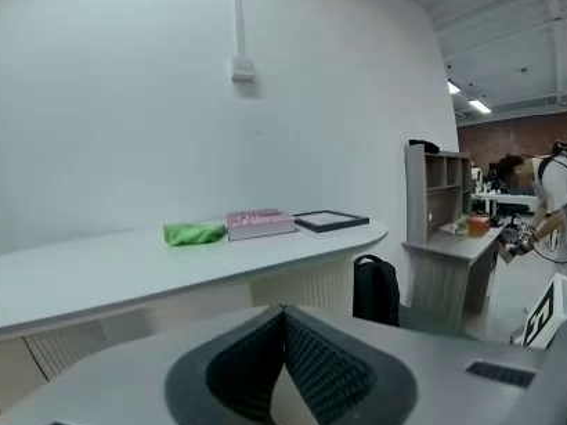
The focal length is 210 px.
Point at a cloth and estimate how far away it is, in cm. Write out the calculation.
Pixel: (181, 233)
Opposite edges: (163, 234), (224, 234)
Apparent size = 224 - 163 = 61 px
Real size ~ 13.3 cm
Depth = focal length * real size / apparent size = 210 * 13.3 / 61 = 45.8 cm
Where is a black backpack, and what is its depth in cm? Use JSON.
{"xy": [378, 296], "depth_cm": 82.2}
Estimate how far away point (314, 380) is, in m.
0.078
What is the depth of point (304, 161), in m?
0.846
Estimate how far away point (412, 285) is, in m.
1.178
